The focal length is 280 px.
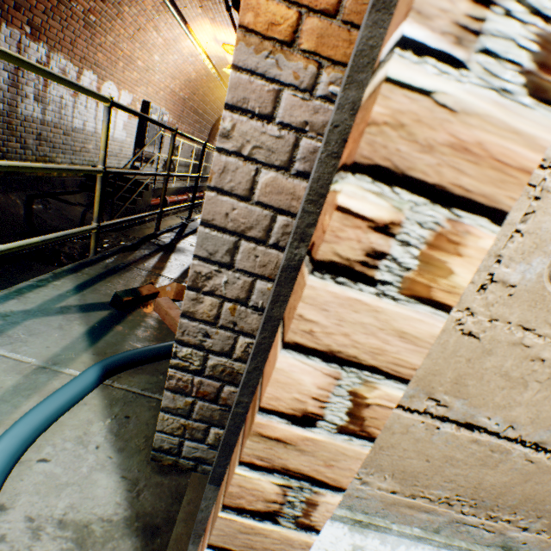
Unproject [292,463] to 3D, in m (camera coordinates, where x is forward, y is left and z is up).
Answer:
(0.43, -0.03, -0.29)

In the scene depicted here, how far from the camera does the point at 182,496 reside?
95 centimetres

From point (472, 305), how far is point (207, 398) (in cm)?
82

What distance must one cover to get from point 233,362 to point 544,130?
2.74 feet

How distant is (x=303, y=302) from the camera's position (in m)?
0.34

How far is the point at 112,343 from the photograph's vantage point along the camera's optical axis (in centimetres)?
151

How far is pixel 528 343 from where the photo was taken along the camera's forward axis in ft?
2.25

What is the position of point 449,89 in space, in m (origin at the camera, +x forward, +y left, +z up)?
(0.26, -0.17, 0.18)

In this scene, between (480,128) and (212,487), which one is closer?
(480,128)

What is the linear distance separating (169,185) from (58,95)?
306 cm

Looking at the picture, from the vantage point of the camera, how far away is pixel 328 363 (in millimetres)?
365

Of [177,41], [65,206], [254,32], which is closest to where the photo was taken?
[254,32]

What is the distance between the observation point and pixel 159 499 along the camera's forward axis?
36.3 inches

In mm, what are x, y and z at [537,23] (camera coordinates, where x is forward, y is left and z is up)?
(243, -231, 222)

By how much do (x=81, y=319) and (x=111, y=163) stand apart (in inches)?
289

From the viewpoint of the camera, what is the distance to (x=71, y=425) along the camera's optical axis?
3.45 feet

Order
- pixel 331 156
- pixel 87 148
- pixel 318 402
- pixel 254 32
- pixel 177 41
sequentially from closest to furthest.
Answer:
pixel 318 402 → pixel 331 156 → pixel 254 32 → pixel 87 148 → pixel 177 41

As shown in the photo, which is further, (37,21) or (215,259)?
(37,21)

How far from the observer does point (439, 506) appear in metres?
0.88

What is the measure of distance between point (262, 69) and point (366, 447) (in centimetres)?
77

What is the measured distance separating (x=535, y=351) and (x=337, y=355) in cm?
67

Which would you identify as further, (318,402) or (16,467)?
(16,467)

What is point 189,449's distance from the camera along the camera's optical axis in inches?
39.4
